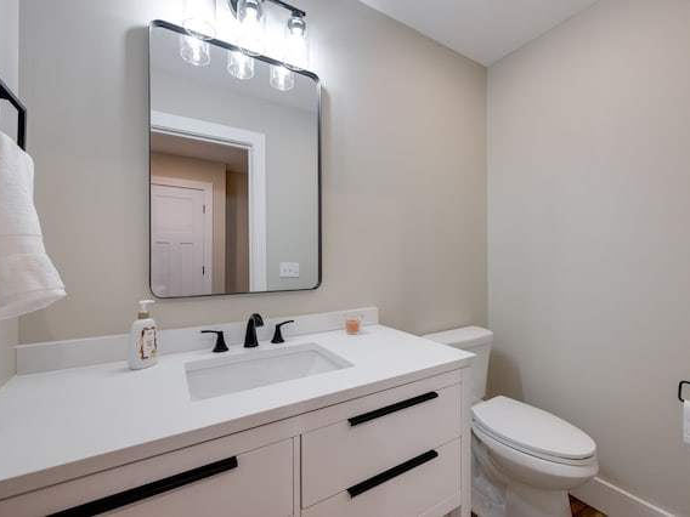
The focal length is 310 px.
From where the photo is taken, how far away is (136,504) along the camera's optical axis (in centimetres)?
57

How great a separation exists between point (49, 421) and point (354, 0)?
192 cm

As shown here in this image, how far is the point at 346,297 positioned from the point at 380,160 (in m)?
0.72

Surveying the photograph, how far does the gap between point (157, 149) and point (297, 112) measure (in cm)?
57

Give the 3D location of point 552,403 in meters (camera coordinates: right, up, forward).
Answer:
(1.14, -0.80, 1.67)

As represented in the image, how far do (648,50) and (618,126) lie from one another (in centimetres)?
32

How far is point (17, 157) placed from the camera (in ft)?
2.27

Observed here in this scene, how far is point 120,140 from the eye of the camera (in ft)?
3.50

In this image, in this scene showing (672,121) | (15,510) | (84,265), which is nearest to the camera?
(15,510)

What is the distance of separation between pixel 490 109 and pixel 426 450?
2.03 m

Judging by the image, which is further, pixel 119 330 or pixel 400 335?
pixel 400 335

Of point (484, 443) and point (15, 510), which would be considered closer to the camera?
point (15, 510)

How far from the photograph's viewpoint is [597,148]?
1.48m

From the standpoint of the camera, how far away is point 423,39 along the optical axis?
1753 mm

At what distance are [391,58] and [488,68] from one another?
0.83 m

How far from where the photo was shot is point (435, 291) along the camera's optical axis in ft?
5.87

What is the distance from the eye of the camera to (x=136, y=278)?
1081 millimetres

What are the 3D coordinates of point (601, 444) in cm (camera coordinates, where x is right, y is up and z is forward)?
(125, -91, 147)

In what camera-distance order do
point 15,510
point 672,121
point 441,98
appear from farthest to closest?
point 441,98 → point 672,121 → point 15,510

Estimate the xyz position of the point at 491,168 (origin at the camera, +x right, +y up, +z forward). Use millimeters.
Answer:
(966, 593, 2019)

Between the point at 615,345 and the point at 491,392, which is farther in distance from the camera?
the point at 491,392

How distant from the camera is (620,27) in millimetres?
1406

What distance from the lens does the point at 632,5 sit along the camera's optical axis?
4.48ft
